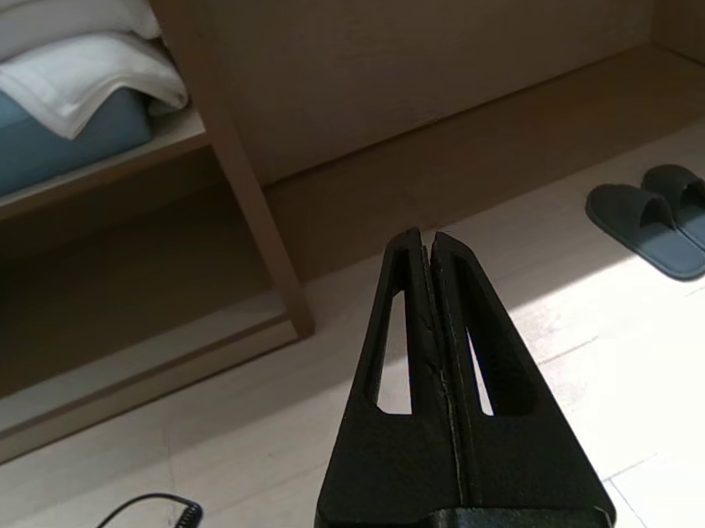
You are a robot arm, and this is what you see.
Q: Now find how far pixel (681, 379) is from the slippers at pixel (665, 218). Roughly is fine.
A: Around 33 cm
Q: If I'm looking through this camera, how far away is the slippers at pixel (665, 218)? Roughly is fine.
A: Around 96 cm
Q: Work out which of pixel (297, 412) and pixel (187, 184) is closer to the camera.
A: Pixel (297, 412)
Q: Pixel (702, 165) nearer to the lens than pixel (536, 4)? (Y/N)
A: Y
